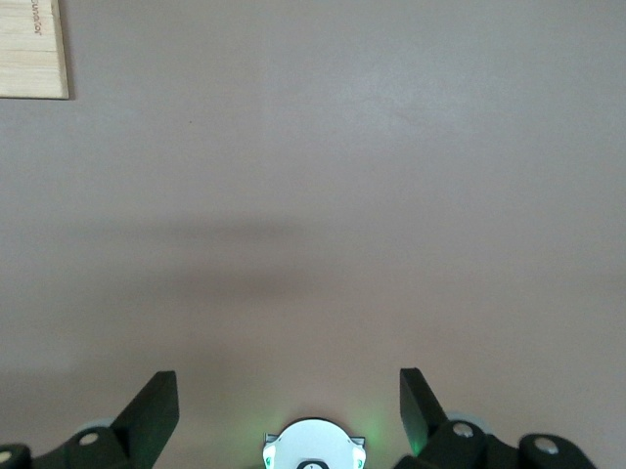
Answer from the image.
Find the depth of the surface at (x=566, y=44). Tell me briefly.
The depth at the surface at (x=566, y=44) is 21.7 inches.

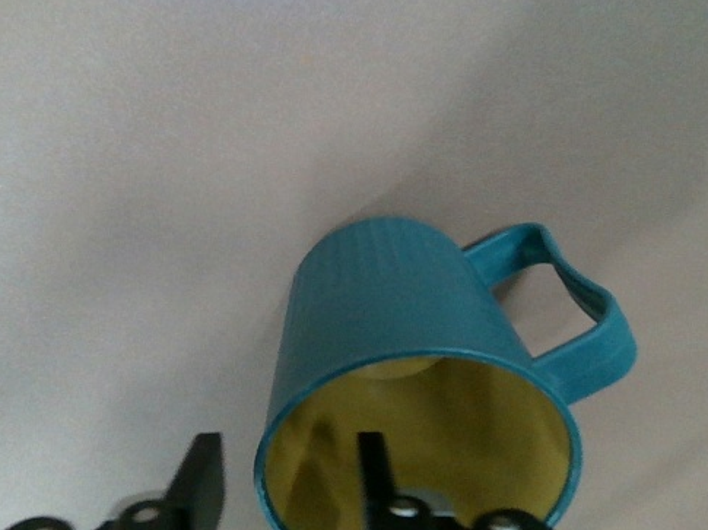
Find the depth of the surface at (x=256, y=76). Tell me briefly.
The depth at the surface at (x=256, y=76) is 7.7 inches.

